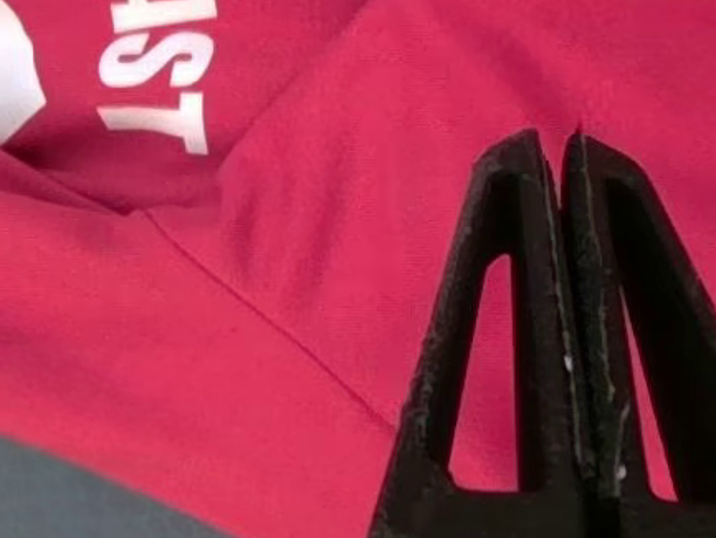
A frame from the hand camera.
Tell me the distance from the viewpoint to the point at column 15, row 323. 0.235 m.
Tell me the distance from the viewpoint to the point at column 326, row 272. 0.192 m.
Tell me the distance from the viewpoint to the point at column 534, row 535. 0.081 m.
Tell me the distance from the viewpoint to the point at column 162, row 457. 0.223 m.
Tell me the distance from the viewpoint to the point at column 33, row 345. 0.234 m.
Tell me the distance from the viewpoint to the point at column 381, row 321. 0.189 m.
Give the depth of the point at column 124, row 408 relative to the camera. 0.224 m.
